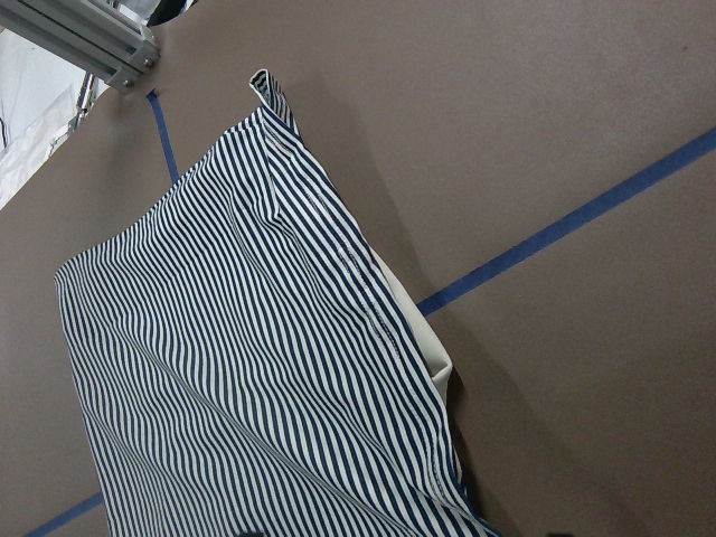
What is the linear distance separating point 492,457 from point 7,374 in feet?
1.79

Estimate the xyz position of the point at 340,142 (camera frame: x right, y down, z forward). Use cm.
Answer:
(-1.4, -9.4, 39.1)

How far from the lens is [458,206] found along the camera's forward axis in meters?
0.33

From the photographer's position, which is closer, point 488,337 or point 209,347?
point 488,337

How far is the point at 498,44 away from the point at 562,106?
0.216 feet

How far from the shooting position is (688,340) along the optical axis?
25.0 centimetres

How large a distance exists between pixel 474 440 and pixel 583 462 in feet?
0.19

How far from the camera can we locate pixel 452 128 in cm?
34.2

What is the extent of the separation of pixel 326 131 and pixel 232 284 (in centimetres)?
14.1

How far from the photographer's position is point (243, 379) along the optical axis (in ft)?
1.26

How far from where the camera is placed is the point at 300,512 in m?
0.34

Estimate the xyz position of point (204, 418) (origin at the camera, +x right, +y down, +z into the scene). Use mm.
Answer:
(-119, 116, 395)

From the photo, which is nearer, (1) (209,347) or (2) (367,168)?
(2) (367,168)

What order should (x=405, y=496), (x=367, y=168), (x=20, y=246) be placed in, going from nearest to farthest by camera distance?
(x=405, y=496), (x=367, y=168), (x=20, y=246)

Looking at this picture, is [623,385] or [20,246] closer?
[623,385]

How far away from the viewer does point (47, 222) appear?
59.3cm

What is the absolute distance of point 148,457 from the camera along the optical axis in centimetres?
41.9

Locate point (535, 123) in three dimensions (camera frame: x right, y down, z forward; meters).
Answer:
(0.106, -0.087, 0.313)

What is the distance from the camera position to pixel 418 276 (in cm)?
33.3

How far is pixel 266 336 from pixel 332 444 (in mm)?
94

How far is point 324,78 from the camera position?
41.3cm

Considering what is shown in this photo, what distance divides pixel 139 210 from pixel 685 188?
455mm

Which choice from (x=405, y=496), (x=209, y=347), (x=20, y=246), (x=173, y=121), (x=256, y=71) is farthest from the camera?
(x=20, y=246)
